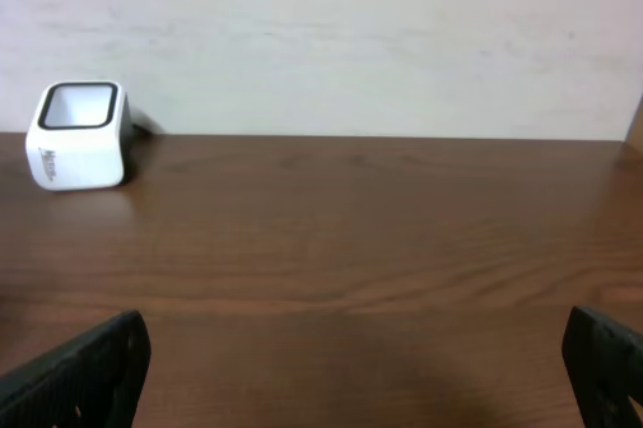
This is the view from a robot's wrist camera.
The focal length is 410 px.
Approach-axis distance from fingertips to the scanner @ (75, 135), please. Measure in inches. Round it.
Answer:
13
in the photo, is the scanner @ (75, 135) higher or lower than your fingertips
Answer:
higher
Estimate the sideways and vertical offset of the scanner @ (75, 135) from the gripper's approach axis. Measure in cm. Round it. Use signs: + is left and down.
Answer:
[28, 5]
